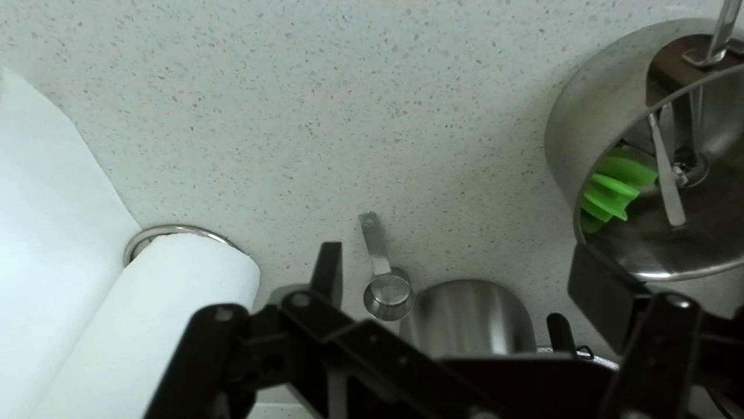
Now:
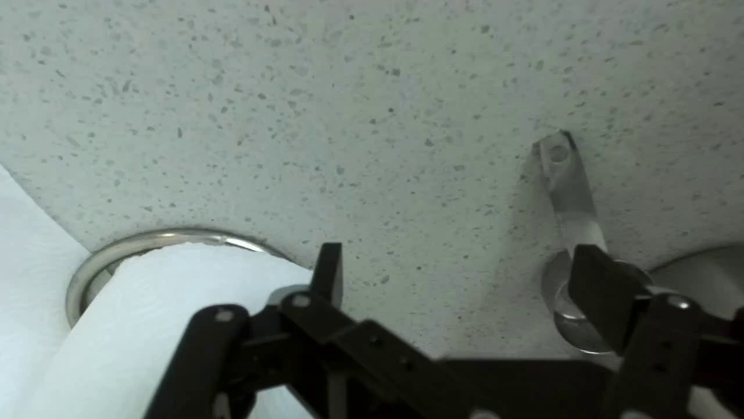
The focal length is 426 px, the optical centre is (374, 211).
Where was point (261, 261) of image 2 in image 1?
[223, 247]
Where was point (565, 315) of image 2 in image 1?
[377, 299]
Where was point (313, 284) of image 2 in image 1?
on the gripper
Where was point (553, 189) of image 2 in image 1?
[365, 237]
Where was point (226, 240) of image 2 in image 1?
[208, 234]
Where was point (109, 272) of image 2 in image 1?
[149, 241]
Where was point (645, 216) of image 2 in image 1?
[423, 257]
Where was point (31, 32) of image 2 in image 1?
[141, 143]
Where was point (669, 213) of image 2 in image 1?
[435, 258]
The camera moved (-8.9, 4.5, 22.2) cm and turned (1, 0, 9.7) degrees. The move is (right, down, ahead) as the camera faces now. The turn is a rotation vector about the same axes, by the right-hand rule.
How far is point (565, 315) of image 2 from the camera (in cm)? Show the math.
Match in image 1: (377, 299)
Lens distortion: small
With the camera's turn undone = (377, 299) rotated by (-1, 0, -9.7) degrees = (392, 305)
Parallax in x = 392 − 565 = -173 px
Pixels from centre = 392 − 374 = 18 px
Depth = (focal length × move right − pixels from centre × move ahead) / parallax = (426 × (-8.9) − 18 × 22.2) / (-173) = (-3791.4 − 399.6) / (-173) = -4191 / (-173) = 24.2 cm
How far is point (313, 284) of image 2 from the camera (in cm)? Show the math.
Match in image 1: it moves with the camera, so can't triangulate
Depth by eye ≈ 12.6 cm
